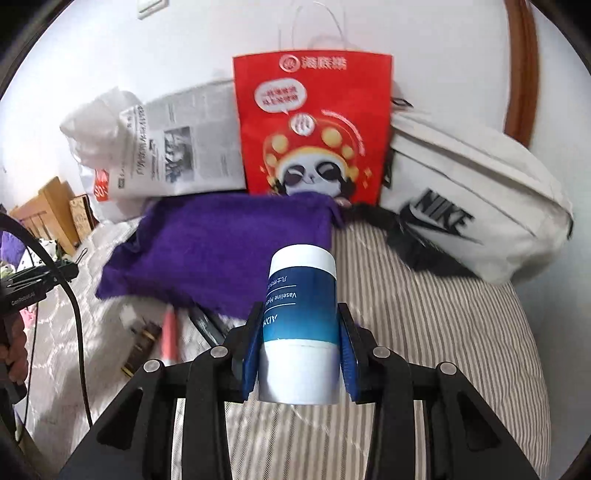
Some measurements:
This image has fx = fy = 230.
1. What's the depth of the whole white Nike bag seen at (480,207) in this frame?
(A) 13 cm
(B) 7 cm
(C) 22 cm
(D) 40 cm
C
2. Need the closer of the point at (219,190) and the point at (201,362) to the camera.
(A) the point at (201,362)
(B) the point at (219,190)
A
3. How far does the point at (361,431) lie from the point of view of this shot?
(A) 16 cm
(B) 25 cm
A
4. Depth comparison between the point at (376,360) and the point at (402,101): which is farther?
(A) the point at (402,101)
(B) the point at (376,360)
A
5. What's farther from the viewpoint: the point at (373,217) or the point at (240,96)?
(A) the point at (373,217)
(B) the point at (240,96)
A
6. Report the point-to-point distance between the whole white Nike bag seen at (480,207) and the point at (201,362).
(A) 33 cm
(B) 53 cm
A
